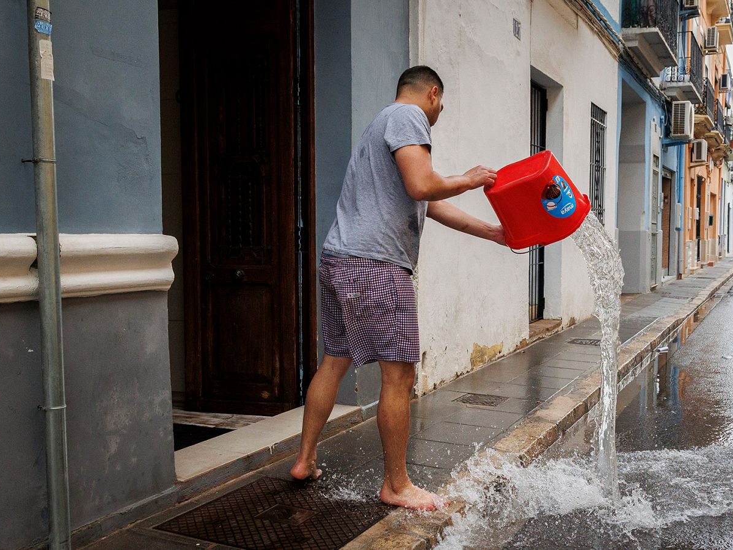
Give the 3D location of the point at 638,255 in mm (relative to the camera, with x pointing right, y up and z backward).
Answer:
(5476, 400, -14924)

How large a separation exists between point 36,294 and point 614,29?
11.2 metres

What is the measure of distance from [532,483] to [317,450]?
126 centimetres

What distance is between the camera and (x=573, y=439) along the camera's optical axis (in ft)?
16.2

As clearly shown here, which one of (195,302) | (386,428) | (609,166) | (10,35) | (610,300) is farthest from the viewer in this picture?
(609,166)

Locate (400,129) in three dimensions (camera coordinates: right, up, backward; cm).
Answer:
(15, 63, -326)

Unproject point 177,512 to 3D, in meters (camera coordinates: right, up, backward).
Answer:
(-0.84, -1.06, -3.42)

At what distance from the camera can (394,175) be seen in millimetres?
3379

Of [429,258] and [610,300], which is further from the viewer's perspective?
[429,258]

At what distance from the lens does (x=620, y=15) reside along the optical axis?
509 inches

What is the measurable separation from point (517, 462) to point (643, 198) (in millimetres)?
12305

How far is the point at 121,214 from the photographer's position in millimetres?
3188

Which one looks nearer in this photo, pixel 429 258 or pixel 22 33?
pixel 22 33

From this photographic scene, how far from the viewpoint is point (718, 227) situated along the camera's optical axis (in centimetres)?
3350

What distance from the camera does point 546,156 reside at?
138 inches

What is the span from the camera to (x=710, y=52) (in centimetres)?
2411

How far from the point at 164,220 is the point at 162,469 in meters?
2.48

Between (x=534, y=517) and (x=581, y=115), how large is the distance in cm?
785

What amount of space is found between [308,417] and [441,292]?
2.66 m

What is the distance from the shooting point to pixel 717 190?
32.5 metres

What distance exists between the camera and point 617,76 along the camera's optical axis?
12548mm

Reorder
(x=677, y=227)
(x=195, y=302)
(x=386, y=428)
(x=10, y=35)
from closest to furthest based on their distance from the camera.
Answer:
(x=10, y=35)
(x=386, y=428)
(x=195, y=302)
(x=677, y=227)

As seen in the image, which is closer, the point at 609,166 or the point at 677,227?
the point at 609,166
